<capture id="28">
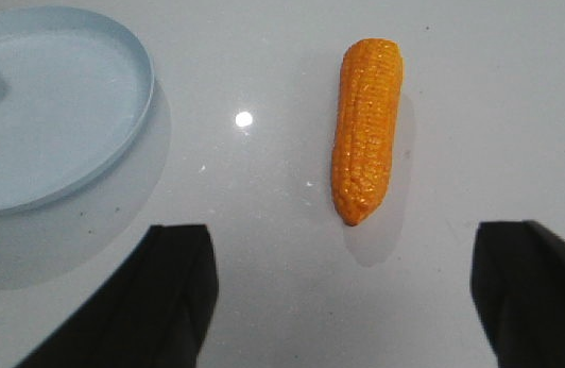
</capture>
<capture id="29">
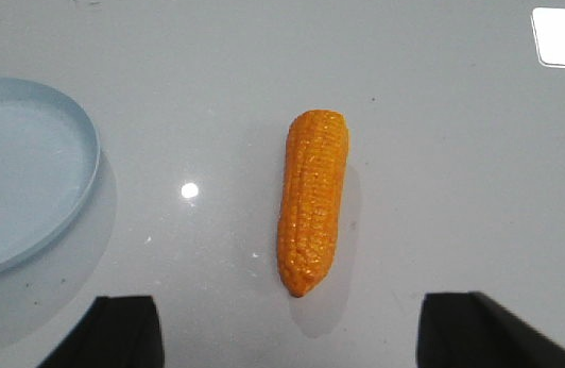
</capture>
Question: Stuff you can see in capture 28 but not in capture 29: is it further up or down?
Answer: down

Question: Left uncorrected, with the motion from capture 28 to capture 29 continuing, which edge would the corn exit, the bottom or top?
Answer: bottom

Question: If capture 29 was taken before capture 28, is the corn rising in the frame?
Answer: yes

